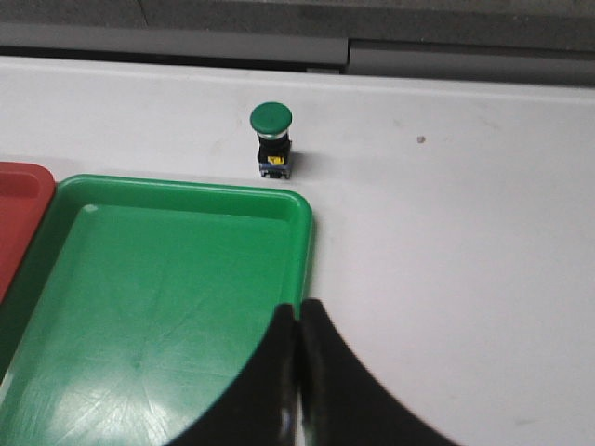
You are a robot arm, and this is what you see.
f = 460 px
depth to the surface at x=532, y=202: 440 mm.
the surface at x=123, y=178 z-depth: 441 mm.
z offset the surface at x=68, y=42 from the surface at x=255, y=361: 478 mm.
